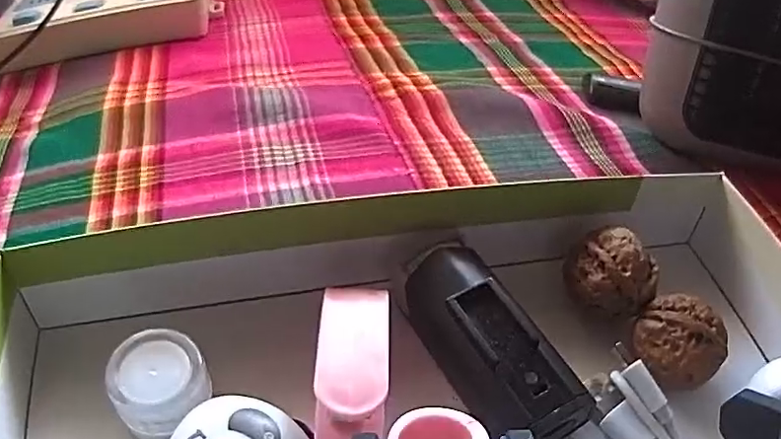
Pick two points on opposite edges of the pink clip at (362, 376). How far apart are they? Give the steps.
True size ≈ 1.7 cm
Edge pixels: (315, 376), (389, 376)
Size in pixels = 389 − 315 = 74 px
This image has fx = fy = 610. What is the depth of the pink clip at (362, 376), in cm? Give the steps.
Depth = focal length × true size ÷ size in pixels = 610 × 1.7 ÷ 74 = 14.0 cm
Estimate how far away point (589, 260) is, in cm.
18.2
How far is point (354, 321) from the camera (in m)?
0.153
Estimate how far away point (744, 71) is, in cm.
22.8
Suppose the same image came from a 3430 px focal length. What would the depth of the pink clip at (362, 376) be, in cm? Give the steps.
Depth = focal length × true size ÷ size in pixels = 3430 × 1.7 ÷ 74 = 78.8 cm
